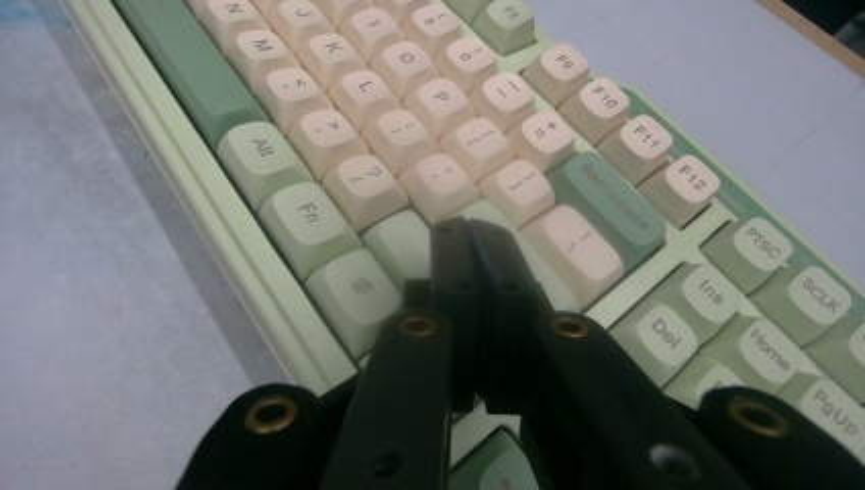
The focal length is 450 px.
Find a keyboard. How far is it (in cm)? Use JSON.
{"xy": [347, 121], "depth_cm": 13.2}
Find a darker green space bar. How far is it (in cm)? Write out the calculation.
Position in the image: (211, 92)
Opposite edges: (163, 78), (212, 45)
Apparent span = sqrt((212 - 163)^2 + (78 - 45)^2) = 59 px
Actual span: about 1.7 cm
Depth = focal length * actual span / apparent span = 450 * 1.7 / 59 = 13.0 cm
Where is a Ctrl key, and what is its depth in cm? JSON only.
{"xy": [494, 468], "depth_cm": 8.8}
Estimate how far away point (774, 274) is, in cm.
12.9
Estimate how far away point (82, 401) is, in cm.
10.3
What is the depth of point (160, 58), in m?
0.129
